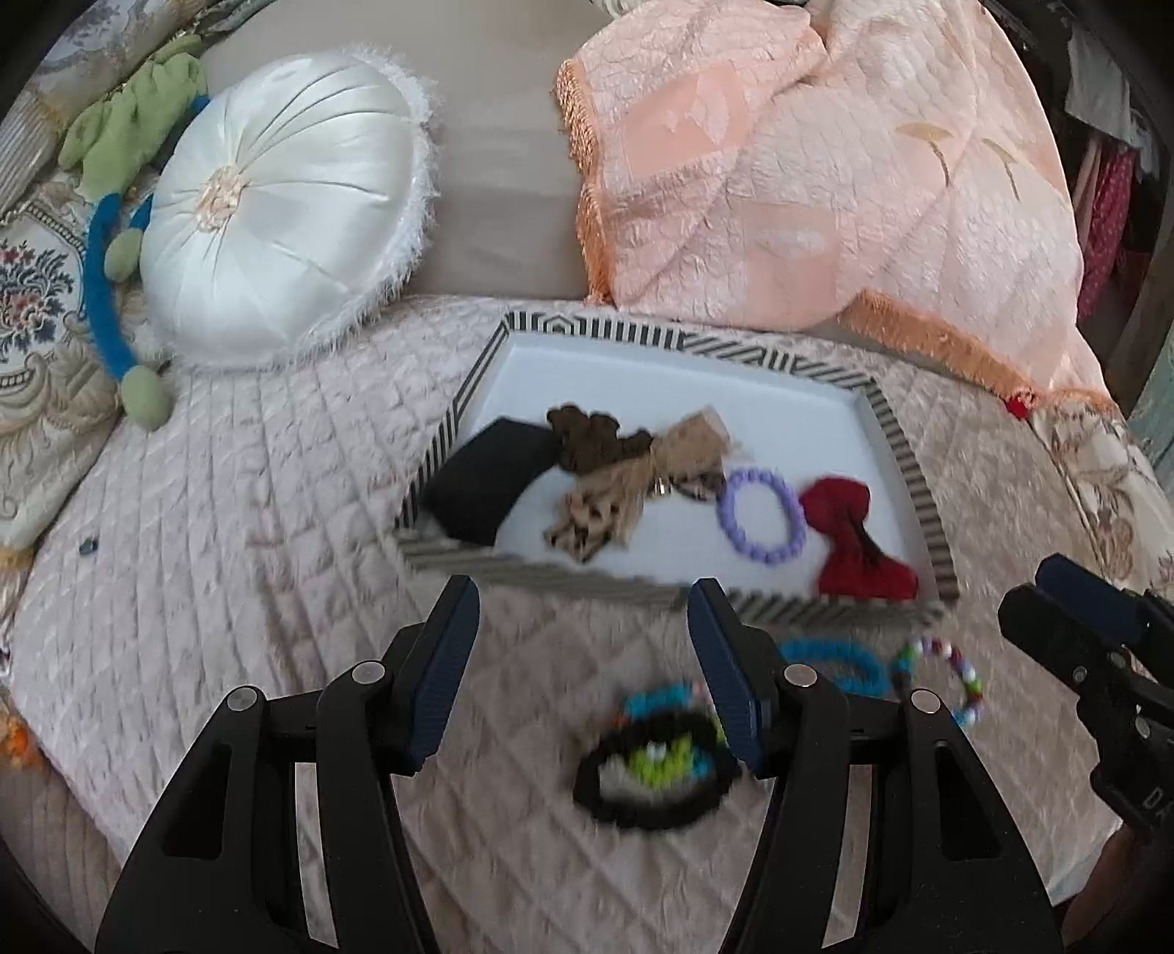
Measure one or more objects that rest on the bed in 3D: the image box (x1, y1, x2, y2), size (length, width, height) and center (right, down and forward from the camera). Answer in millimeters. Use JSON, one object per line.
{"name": "black hair tie", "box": [573, 710, 741, 831], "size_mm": [70, 53, 19], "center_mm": [31, 128, 163]}

